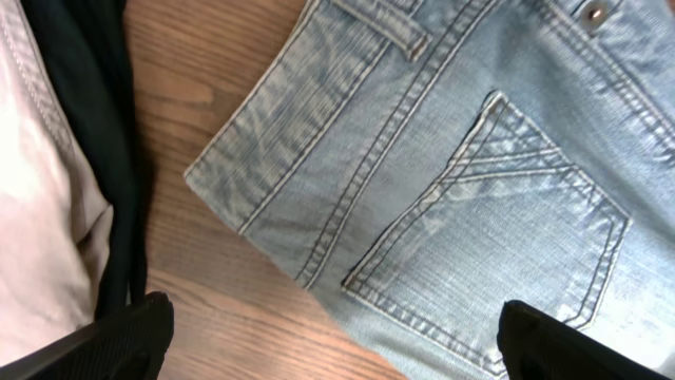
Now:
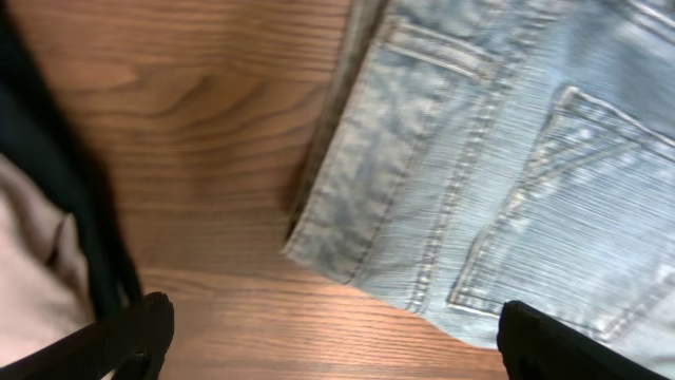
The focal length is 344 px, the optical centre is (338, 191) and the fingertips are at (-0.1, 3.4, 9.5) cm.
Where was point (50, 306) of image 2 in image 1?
[69, 287]
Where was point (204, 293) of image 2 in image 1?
[204, 309]
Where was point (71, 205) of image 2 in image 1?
[115, 198]
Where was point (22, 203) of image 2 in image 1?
[81, 186]
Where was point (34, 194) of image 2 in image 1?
[92, 181]
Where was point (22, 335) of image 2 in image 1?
[32, 308]
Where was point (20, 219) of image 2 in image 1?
[73, 200]
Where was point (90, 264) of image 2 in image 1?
[110, 257]
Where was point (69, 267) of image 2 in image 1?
[95, 254]
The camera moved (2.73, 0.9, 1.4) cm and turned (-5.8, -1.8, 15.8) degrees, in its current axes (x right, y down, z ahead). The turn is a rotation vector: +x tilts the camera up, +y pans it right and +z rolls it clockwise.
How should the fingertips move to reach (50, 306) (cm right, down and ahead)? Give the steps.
Same point in image 1: (69, 287)
Lens distortion: small
Without the rotation = (69, 287) rotated by (5.8, 1.8, -15.8) degrees = (123, 313)
Disparity in x = 123 − 50 = 73 px
Pixels from centre = 123 − 338 = -215 px
Depth = (focal length × move right − pixels from centre × move ahead) ÷ disparity = (344 × 2.73 − (-215) × 1.4) ÷ 73 = (939.12 − (-301)) ÷ 73 = 1240.12 ÷ 73 = 17.0 cm
Right of the camera ≈ -14.5 cm
Down from the camera ≈ 5.8 cm
From the fingertips = (right, down, depth) − fingertips = (-14.5, 5.8, 17.0) − (-0.1, 3.4, 9.5) = (-14.4, 2.4, 7.5) cm
If I closed now, would that point be between the fingertips? no
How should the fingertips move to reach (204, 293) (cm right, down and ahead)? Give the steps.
Same point in image 1: (204, 309)
Lens distortion: small
Without the rotation = (204, 309) rotated by (5.8, 1.8, -15.8) degrees = (251, 300)
Disparity in x = 251 − 204 = 47 px
Pixels from centre = 251 − 338 = -87 px
Depth = (focal length × move right − pixels from centre × move ahead) ÷ disparity = (344 × 2.73 − (-87) × 1.4) ÷ 47 = (939.12 − (-121.8)) ÷ 47 = 1060.92 ÷ 47 = 22.6 cm
Right of the camera = (x − centre x) × depth ÷ focal length = (204 − 338) × 22.6 ÷ 344 = -8.8 cm
Down from the camera = (y − centre y) × depth ÷ focal length = (293 − 191) × 22.6 ÷ 344 = 6.7 cm
From the fingertips = (right, down, depth) − fingertips = (-8.8, 6.7, 22.6) − (-0.1, 3.4, 9.5) = (-8.7, 3.3, 13.1) cm
If I closed now, would that point be between the fingertips? no
